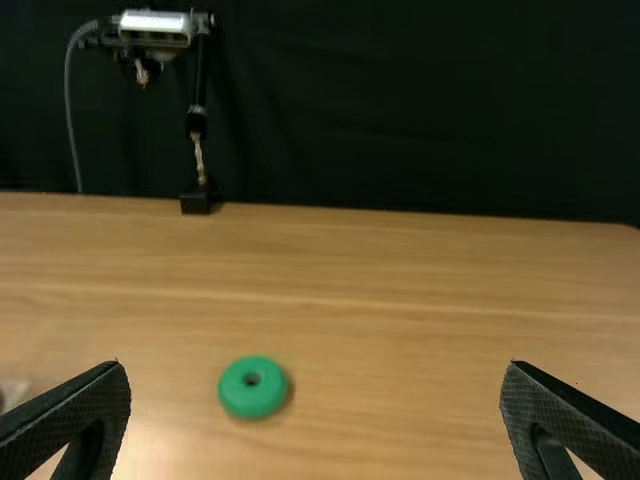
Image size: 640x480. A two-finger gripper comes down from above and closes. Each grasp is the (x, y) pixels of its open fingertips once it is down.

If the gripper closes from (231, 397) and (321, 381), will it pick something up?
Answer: No

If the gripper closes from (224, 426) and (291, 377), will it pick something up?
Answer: Yes

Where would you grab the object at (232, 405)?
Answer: [[206, 400], [298, 385]]

